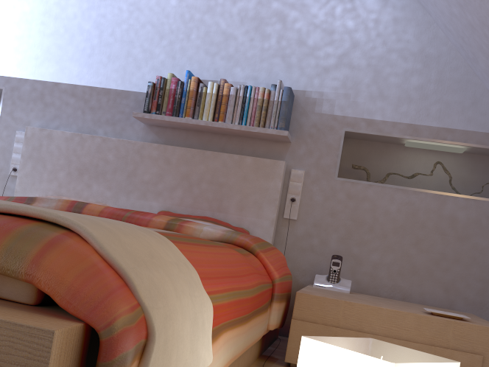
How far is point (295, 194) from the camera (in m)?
3.769
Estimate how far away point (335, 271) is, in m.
3.492
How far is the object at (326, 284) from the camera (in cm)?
350.2
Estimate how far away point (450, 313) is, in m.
2.838
